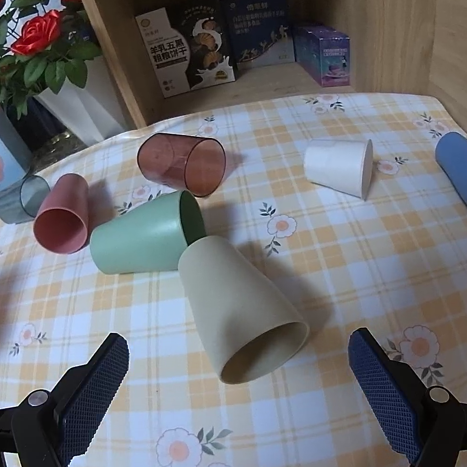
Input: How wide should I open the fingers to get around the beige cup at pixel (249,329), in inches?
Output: The beige cup at pixel (249,329): about 2.4 in.
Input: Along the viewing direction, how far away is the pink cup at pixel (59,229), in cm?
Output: Approximately 33.6 cm.
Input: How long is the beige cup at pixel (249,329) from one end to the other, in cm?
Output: Roughly 11.9 cm.
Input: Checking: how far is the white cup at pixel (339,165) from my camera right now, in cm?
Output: It's 27.0 cm away.
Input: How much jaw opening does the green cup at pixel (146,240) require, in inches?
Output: roughly 2.5 in
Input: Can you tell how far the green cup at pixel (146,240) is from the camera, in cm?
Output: I'd estimate 24.5 cm.
